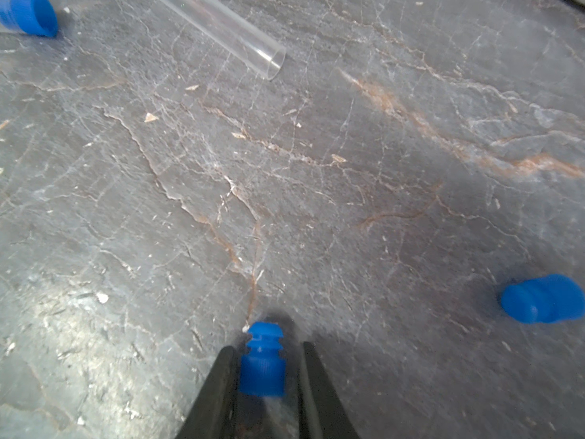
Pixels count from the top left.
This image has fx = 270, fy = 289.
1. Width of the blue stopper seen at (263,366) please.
~1.5cm
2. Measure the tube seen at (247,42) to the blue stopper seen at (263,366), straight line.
~13.9cm
